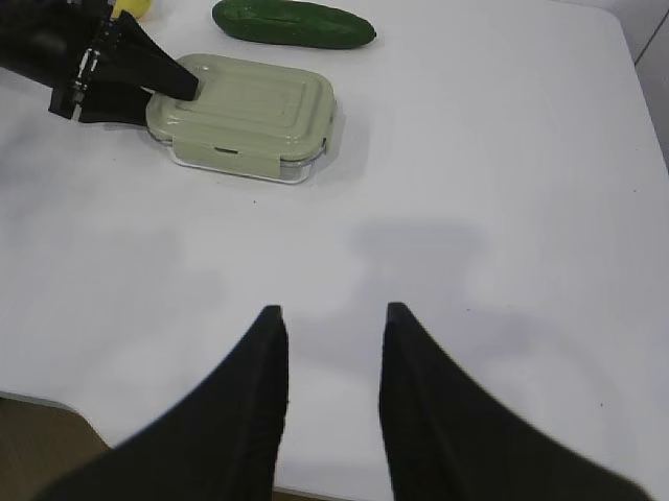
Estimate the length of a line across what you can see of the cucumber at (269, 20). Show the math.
True size ≈ 17.1 cm
Endpoints: (213, 16), (373, 30)
Size in pixels = √((373 − 213)² + (30 − 16)²) = 161 px
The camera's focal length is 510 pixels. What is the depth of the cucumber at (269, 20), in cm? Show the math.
Depth = focal length × true size ÷ size in pixels = 510 × 17.1 ÷ 161 = 54.2 cm
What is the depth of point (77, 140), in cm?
46.2
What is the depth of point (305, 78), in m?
0.45
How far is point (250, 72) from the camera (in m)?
0.45
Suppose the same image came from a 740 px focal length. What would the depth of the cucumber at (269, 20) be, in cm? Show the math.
Depth = focal length × true size ÷ size in pixels = 740 × 17.1 ÷ 161 = 78.6 cm
